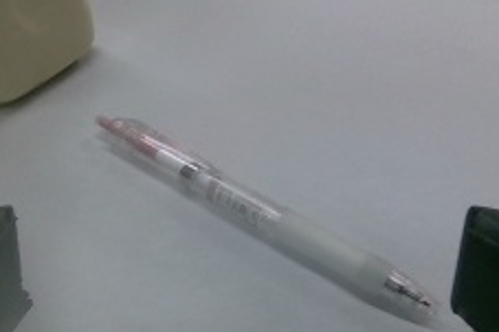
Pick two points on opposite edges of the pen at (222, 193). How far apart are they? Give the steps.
Physical size ≈ 14.6 cm
Opposite edges: (97, 122), (433, 313)
Apparent size = √((433 - 97)² + (313 - 122)²) = 386 px
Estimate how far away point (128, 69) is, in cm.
24.8
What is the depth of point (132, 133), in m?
0.198
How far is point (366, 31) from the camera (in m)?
0.261
